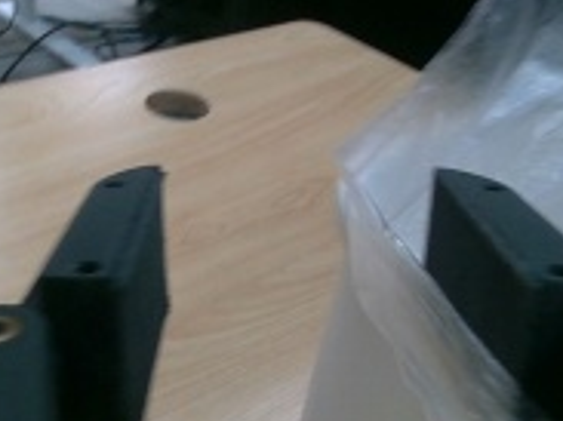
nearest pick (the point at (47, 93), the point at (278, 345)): point at (278, 345)
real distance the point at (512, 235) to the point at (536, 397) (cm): 2.0
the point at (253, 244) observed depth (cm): 38.7
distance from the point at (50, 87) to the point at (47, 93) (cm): 0.9
